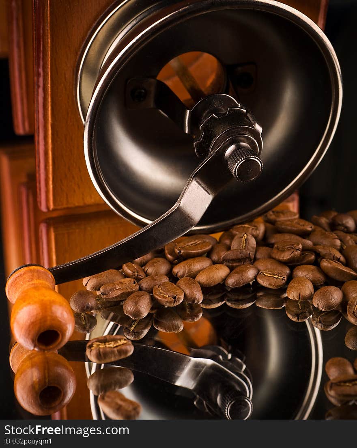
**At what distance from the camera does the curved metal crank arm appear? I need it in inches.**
10.1 inches

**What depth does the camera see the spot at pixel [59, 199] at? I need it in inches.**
12.1 inches

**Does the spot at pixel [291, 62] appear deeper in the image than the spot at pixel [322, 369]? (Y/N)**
Y

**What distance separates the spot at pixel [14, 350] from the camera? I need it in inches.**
9.2 inches

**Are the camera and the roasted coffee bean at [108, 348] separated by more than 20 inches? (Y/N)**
N

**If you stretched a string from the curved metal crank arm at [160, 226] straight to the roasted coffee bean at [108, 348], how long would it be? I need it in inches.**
1.6 inches

